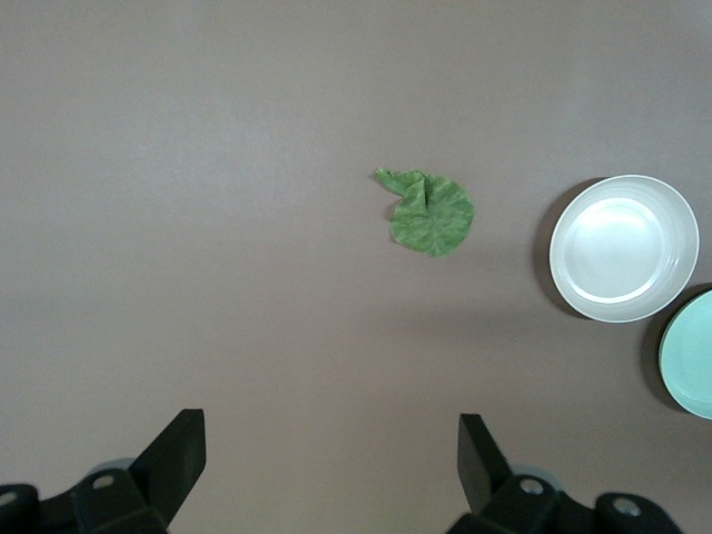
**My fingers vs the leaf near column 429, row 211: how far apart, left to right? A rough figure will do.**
Roughly 10 cm to the right.

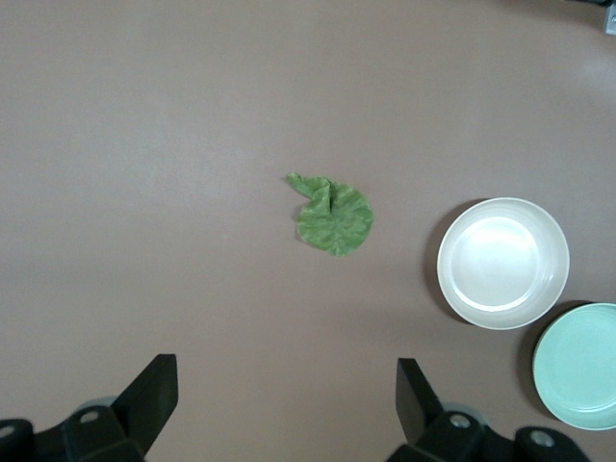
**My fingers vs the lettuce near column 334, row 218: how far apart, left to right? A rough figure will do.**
Roughly 4 cm to the right.

